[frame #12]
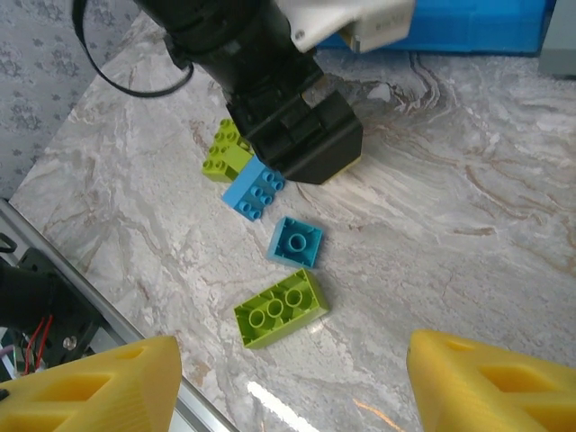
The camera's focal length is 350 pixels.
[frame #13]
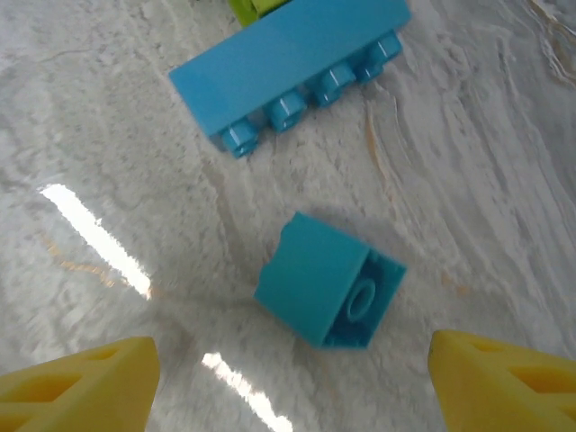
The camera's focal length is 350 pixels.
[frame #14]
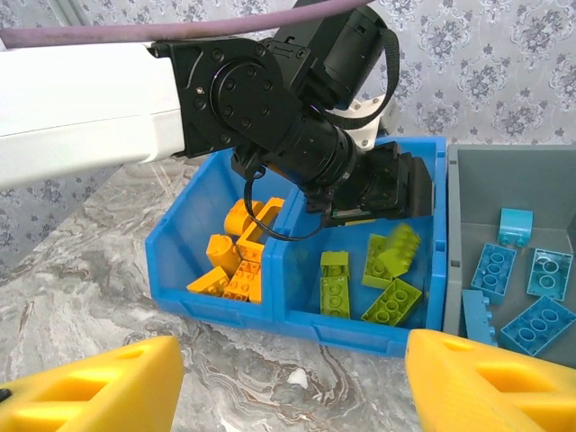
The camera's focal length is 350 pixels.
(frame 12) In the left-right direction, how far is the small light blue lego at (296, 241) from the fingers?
right 0.5 centimeters
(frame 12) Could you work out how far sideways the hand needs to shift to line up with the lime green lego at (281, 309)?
left 0.6 centimeters
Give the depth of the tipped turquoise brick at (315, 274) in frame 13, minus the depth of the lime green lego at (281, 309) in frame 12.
-15.7 centimeters
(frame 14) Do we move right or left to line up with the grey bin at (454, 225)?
right
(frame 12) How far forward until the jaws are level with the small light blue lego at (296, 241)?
~16.5 centimeters
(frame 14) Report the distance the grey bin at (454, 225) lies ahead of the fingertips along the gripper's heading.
~20.6 centimeters
